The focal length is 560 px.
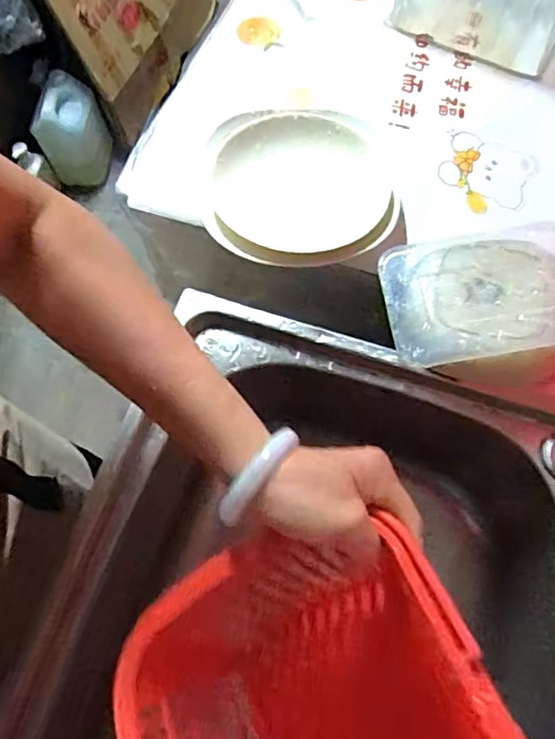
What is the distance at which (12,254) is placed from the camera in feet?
1.083

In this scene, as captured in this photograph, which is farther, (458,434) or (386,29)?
(386,29)

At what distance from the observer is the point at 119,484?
0.473 m

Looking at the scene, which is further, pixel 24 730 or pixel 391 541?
pixel 24 730

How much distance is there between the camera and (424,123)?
591 mm

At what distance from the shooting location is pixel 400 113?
1.943ft

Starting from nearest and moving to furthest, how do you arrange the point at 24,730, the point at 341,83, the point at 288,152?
the point at 24,730, the point at 288,152, the point at 341,83

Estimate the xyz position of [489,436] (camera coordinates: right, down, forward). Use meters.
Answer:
(0.180, 0.052, 0.473)

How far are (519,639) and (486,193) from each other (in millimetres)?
411

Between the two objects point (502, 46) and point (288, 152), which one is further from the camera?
point (502, 46)

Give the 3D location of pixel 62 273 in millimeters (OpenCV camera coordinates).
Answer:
(-123, -59, 330)

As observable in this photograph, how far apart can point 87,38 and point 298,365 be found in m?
1.109

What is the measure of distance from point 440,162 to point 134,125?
39.84 inches

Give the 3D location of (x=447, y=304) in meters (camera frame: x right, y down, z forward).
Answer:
(0.142, -0.057, 0.453)

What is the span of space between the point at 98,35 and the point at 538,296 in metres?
1.217

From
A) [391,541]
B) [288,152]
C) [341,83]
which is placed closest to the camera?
[391,541]

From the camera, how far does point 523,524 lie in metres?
0.471

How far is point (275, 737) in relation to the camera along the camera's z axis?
0.432m

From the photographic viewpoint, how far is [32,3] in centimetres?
106.3

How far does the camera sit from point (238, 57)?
2.072ft

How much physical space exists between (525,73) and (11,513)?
729 mm

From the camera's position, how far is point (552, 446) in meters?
0.464

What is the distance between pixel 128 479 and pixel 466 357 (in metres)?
0.284
